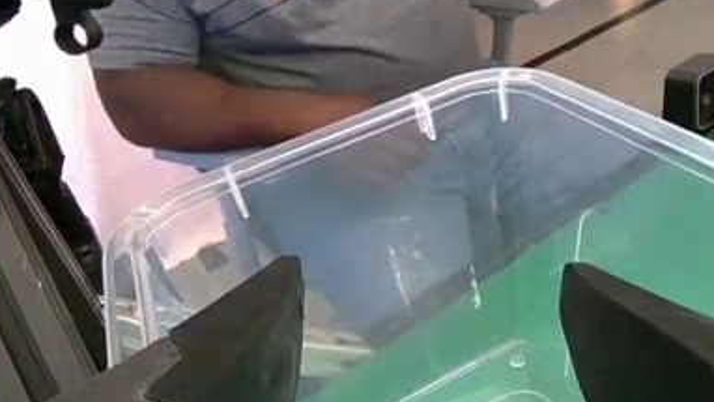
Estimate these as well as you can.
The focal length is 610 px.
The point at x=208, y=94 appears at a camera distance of 59.0 cm.
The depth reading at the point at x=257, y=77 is 60.9 cm.
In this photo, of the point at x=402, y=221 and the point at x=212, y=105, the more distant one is the point at x=212, y=105.
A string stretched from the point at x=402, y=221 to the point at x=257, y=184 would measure 8.1 cm.
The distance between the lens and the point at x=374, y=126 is 27.0 cm.
